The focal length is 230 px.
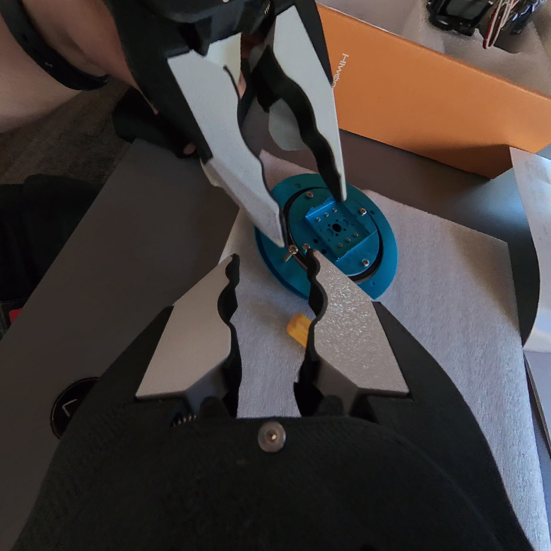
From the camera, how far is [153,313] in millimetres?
164

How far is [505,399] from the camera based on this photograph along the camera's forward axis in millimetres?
189

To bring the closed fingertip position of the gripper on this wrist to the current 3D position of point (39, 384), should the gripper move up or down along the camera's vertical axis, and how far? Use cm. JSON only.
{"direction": "down", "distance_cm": 7.9}

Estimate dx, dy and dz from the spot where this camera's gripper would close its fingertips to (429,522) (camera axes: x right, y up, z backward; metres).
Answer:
(0.028, -0.055, 0.114)

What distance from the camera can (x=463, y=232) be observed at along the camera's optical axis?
9.62 inches

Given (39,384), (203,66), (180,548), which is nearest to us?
(180,548)

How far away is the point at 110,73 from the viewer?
0.144m

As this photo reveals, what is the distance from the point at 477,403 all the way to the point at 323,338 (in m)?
0.195

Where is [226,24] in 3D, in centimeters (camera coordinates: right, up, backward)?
(-2.4, 12.1, -11.2)

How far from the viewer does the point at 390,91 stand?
220mm

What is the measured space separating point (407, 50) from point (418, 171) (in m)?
0.115

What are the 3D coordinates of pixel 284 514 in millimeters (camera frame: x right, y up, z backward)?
(2, -41, -40)

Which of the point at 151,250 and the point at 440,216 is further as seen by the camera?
the point at 440,216

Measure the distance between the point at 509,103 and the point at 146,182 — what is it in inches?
13.10

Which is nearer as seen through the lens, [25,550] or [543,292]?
[25,550]

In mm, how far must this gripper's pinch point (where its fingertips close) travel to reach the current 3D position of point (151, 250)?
98

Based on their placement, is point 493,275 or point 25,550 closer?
point 25,550

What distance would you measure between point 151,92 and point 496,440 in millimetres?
311

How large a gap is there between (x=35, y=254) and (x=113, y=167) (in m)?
0.927

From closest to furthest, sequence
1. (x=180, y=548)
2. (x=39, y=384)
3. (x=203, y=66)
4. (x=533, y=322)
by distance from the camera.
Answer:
(x=180, y=548) < (x=203, y=66) < (x=39, y=384) < (x=533, y=322)

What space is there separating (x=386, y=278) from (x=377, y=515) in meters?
0.168

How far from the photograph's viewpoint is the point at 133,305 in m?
0.163

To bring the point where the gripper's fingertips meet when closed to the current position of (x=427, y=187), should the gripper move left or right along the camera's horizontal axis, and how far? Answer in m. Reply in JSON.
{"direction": "right", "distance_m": 0.173}

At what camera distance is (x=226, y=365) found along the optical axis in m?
0.070

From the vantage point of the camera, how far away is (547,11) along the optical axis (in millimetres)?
278

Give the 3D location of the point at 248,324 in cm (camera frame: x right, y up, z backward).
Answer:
(-2.0, -3.6, -17.2)

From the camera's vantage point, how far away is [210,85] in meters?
0.107
